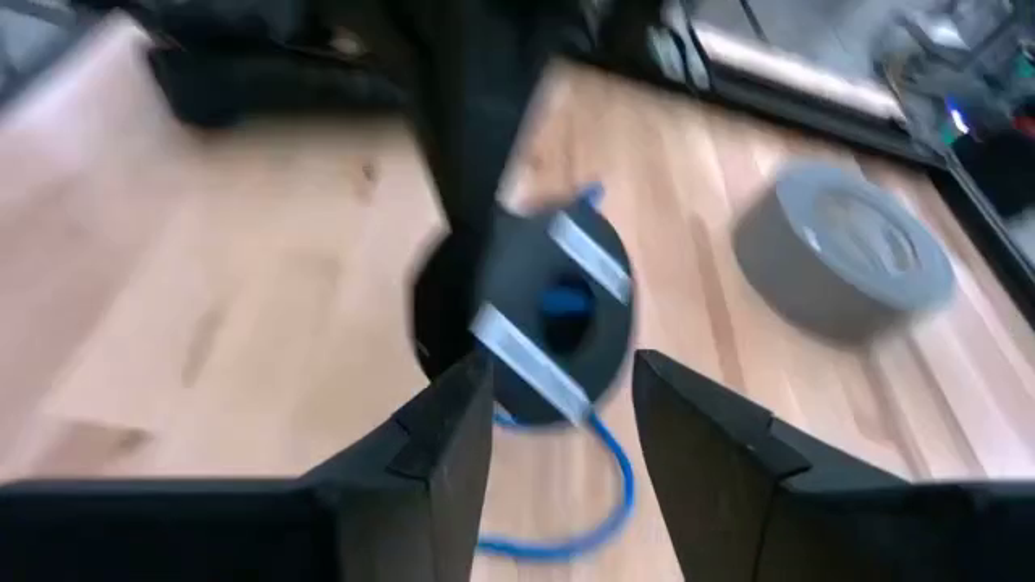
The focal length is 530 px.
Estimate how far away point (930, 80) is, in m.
3.093
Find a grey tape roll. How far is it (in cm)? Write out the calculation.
Location: (846, 265)
Opposite edges: (766, 192), (906, 319)
Size in the image = sqrt((906 - 766)^2 + (319 - 192)^2) = 189 px
True size: about 11.5 cm
Distance from the camera = focal length * true size / size in the image = 530 * 11.5 / 189 = 32.2 cm
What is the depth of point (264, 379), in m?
0.228
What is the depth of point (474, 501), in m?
0.085
